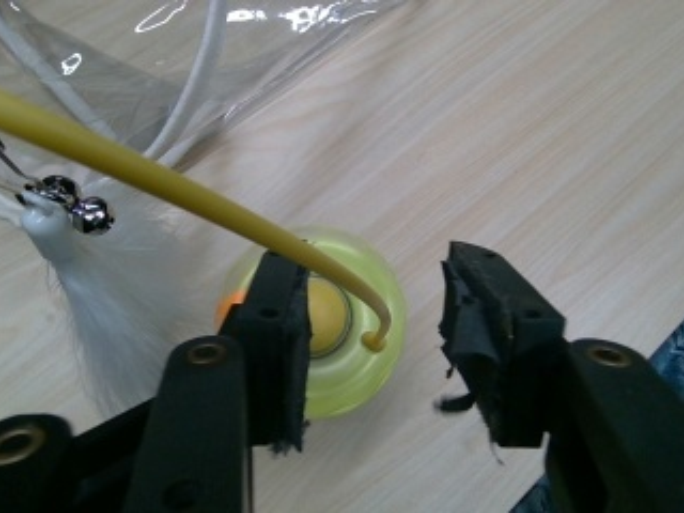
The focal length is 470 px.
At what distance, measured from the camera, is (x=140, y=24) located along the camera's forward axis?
0.314 meters

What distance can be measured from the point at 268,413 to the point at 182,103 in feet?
0.856

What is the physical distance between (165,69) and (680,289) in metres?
0.357

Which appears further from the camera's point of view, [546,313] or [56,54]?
[56,54]

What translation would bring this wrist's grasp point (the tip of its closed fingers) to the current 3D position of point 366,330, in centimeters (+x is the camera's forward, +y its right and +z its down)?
(8.8, 0.2, 2.4)

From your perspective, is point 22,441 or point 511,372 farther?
point 511,372

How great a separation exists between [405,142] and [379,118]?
0.024m

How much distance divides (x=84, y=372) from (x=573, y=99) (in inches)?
13.97

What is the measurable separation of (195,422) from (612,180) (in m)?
0.327

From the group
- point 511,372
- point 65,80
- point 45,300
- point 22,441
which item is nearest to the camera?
point 22,441

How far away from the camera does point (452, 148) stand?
0.304 m

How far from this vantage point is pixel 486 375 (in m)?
0.082

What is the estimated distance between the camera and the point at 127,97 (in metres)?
0.294

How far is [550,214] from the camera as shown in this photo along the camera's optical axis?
29.5 cm

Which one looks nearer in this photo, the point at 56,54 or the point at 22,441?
the point at 22,441

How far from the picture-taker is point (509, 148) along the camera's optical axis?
30.8 cm

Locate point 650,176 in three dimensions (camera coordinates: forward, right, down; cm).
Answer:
(31.2, 20.8, -5.4)

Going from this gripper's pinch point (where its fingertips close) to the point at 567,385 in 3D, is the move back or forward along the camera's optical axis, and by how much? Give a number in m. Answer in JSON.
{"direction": "back", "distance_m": 0.042}

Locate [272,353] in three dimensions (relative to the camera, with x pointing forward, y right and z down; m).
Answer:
(0.077, -0.012, 0.016)

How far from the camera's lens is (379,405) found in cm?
25.0

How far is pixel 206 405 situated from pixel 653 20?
0.443 meters

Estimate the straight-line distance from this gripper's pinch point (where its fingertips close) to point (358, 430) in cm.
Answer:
15.6

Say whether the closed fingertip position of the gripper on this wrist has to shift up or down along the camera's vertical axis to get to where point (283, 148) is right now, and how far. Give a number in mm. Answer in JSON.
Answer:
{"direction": "up", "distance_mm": 76}

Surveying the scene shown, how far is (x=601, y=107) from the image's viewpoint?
0.326 meters

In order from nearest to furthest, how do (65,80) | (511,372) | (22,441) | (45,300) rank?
(22,441)
(511,372)
(45,300)
(65,80)

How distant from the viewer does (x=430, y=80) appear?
320 mm

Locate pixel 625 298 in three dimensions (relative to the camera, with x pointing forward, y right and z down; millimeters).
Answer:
(282, 172, 25)
